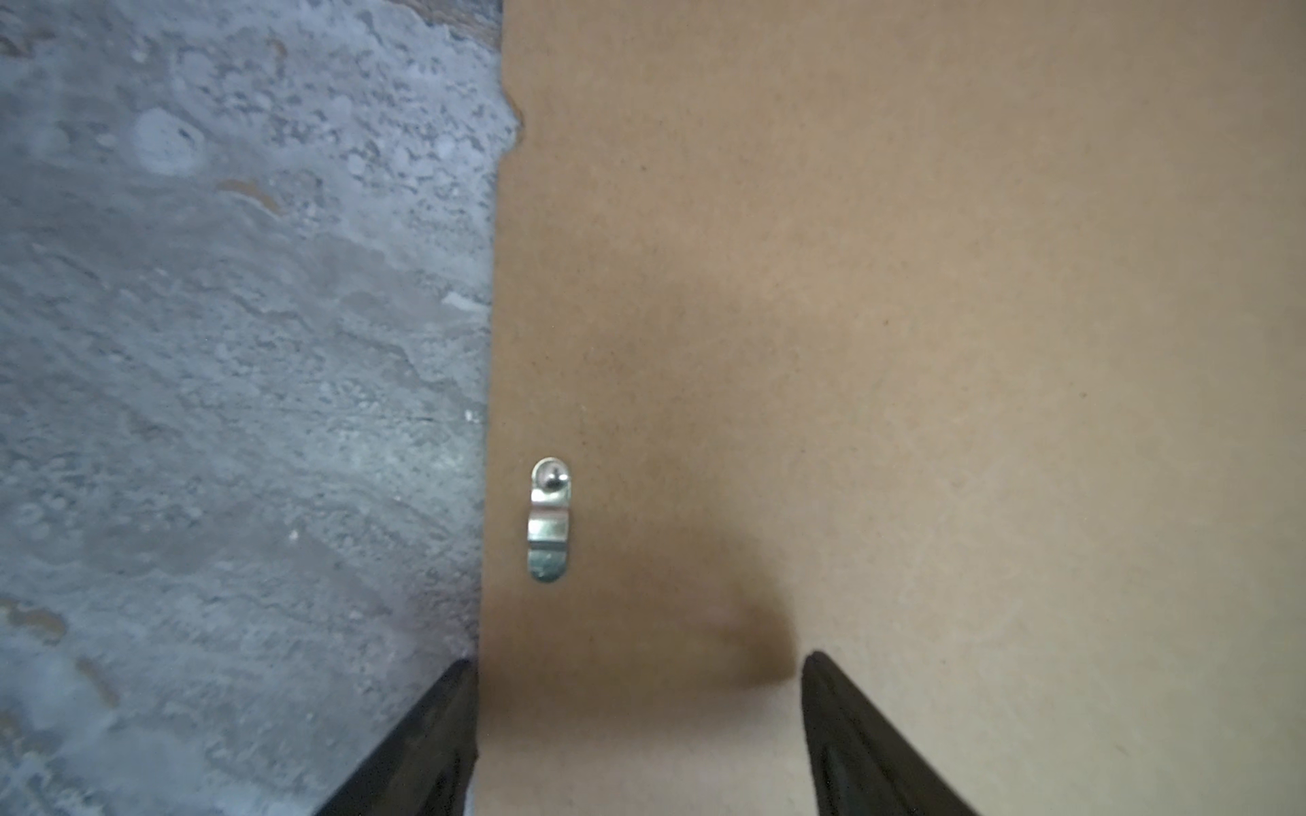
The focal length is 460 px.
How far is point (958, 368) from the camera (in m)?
0.099
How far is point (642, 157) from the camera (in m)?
0.092
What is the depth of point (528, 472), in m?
0.095
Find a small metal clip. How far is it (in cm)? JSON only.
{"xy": [551, 477], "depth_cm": 9.4}
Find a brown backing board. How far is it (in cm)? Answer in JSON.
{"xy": [900, 256], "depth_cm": 9.7}
